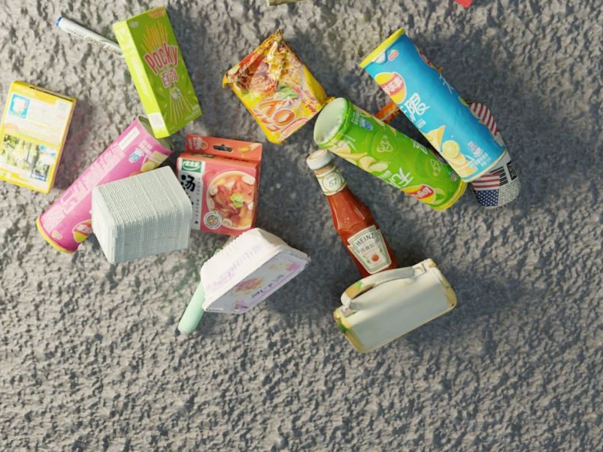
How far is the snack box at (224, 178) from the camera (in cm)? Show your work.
Edge pixels: (218, 137), (219, 234)
Actual span parallel to the image plane ≈ 13.5 cm
Span in pixels = √((219 - 218)² + (234 - 137)²) = 97 px
Focal length ≈ 690 px
Distance from the camera = focal length × actual span / span in pixels = 690 × 13.5 / 97 = 96.0 cm
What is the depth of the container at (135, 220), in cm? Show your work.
Edge pixels: (92, 228), (191, 203)
Actual span parallel to the image plane ≈ 13.5 cm
Span in pixels = √((191 - 92)² + (228 - 203)²) = 102 px
Distance from the camera = focal length × actual span / span in pixels = 690 × 13.5 / 102 = 91.3 cm
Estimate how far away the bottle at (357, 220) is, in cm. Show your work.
Edge pixels: (314, 151), (381, 271)
Actual span parallel to the image plane ≈ 19.6 cm
Span in pixels = √((381 - 314)² + (271 - 151)²) = 137 px
Distance from the camera = focal length × actual span / span in pixels = 690 × 19.6 / 137 = 98.7 cm
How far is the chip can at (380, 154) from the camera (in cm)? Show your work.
Edge pixels: (318, 114), (463, 193)
Actual span parallel to the image plane ≈ 22.4 cm
Span in pixels = √((463 - 318)² + (193 - 114)²) = 165 px
Distance from the camera = focal length × actual span / span in pixels = 690 × 22.4 / 165 = 93.7 cm
